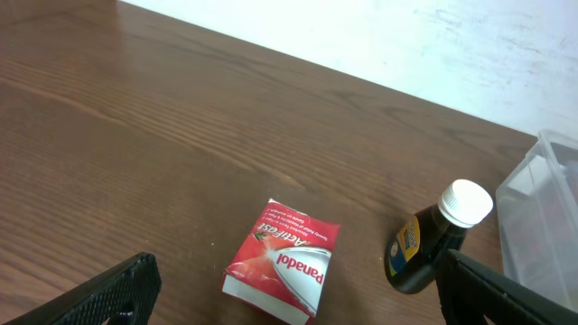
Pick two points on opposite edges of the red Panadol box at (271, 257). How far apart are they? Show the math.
Physical size ~ 6.8 cm
Edges: (241, 246), (325, 278)
Size in the image = sqrt((325 - 241)**2 + (278 - 246)**2) = 90 px
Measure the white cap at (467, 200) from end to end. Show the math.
Physical size ~ 3.4 cm
Edges: (448, 220), (481, 187)
Size in the image = sqrt((481 - 448)**2 + (220 - 187)**2) = 47 px
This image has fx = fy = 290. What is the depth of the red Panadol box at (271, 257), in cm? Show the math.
Distance = focal length * physical size / size in the image = 290 * 6.8 / 90 = 21.9 cm
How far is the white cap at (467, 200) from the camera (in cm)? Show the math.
Distance = focal length * physical size / size in the image = 290 * 3.4 / 47 = 21.0 cm
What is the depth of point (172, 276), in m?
0.23
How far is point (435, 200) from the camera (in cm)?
36.6
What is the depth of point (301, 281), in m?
0.21
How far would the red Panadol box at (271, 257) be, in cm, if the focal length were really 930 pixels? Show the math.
Distance = focal length * physical size / size in the image = 930 * 6.8 / 90 = 70.3 cm
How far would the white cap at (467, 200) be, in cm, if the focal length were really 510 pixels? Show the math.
Distance = focal length * physical size / size in the image = 510 * 3.4 / 47 = 36.9 cm
